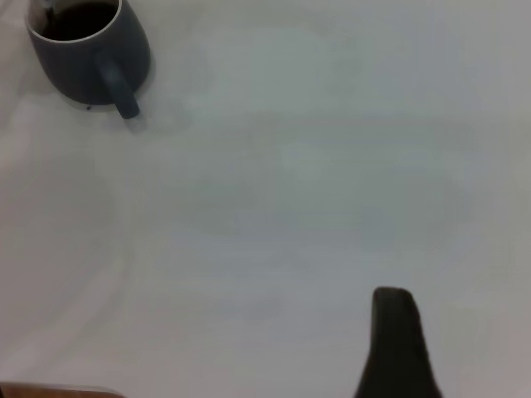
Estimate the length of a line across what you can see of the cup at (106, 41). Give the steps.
Actual span ≈ 9.2 cm
Edges: (47, 74), (140, 24)
Span in pixels = sqrt((140 - 47)^2 + (74 - 24)^2) = 106 px
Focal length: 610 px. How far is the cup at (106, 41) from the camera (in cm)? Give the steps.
Distance = focal length * actual span / span in pixels = 610 * 9.2 / 106 = 52.9 cm
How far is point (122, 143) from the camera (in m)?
0.540
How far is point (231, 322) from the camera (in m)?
0.461
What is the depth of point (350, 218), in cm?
50.4
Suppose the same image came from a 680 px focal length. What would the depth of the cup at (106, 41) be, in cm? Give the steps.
Distance = focal length * actual span / span in pixels = 680 * 9.2 / 106 = 59.0 cm
